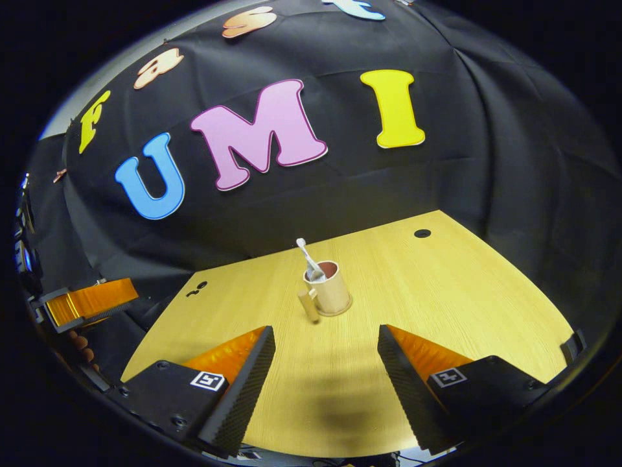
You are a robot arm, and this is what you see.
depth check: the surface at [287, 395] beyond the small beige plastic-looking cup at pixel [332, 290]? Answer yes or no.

no

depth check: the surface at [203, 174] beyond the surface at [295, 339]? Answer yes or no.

yes

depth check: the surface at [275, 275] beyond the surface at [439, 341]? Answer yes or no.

yes

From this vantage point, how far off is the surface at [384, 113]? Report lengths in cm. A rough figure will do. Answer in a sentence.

The photo places the surface at [384, 113] at a depth of 49 centimetres.

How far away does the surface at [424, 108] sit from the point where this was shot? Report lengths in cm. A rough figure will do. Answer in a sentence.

The camera sees the surface at [424, 108] at a depth of 46 centimetres.

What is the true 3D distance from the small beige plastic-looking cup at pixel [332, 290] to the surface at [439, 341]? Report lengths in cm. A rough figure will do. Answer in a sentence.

The distance from the small beige plastic-looking cup at pixel [332, 290] to the surface at [439, 341] is 23 centimetres.

